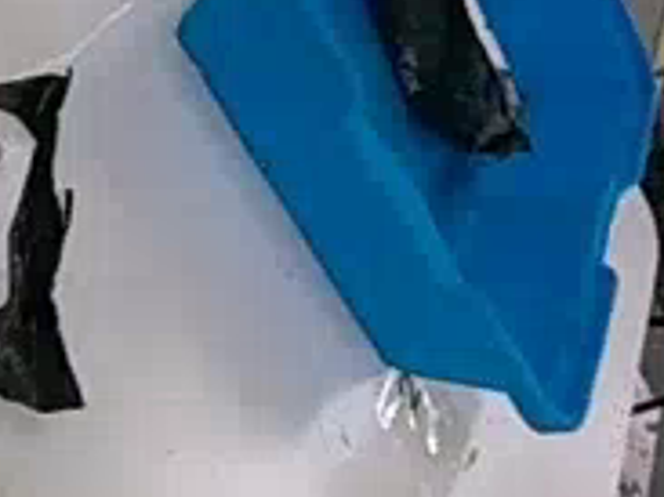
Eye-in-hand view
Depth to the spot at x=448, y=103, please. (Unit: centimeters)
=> 42.1
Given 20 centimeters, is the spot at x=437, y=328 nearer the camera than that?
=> nope
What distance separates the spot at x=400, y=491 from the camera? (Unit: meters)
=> 0.365
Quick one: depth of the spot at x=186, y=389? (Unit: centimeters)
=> 27.7
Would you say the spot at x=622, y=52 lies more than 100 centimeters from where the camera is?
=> nope
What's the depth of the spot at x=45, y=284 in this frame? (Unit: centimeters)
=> 18.7
